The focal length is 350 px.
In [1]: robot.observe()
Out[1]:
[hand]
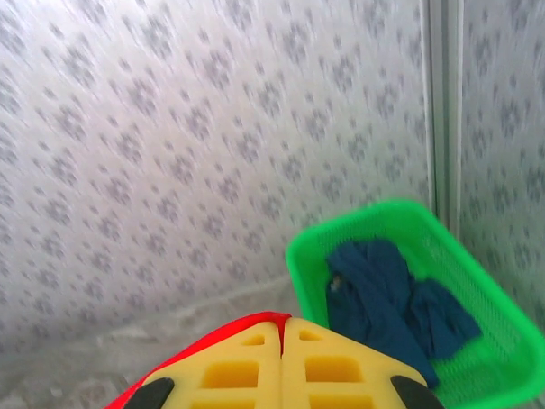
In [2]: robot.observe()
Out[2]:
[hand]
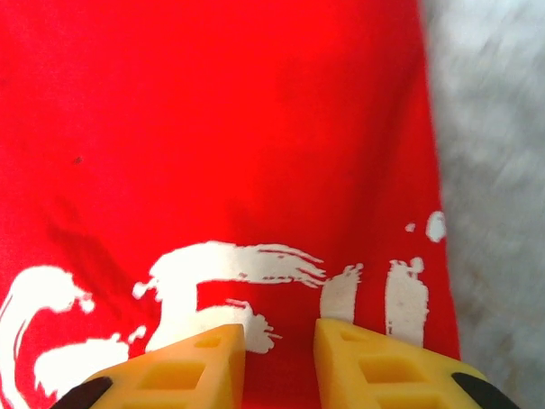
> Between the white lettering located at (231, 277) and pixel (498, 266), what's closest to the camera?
pixel (498, 266)
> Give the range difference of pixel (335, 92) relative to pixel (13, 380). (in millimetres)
-26
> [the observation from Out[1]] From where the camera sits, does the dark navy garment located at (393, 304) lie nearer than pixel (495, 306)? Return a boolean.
false
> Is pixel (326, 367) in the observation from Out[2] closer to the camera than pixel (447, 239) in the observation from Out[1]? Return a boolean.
true
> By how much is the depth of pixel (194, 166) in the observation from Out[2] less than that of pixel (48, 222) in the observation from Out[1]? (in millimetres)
513
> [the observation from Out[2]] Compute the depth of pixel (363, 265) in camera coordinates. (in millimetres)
88
